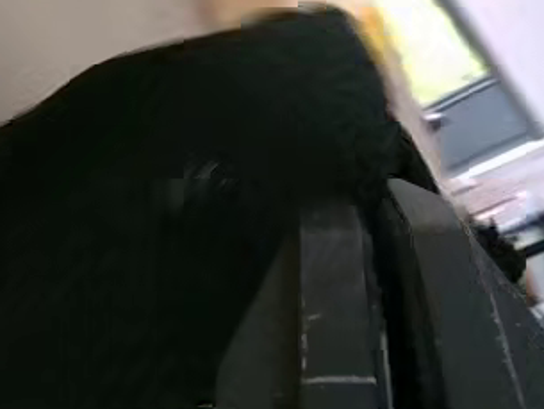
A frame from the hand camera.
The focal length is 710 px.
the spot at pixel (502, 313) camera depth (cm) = 7
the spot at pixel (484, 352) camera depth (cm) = 6
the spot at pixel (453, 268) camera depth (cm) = 7
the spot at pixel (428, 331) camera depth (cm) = 7
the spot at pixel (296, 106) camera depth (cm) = 11
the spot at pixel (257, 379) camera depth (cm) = 7
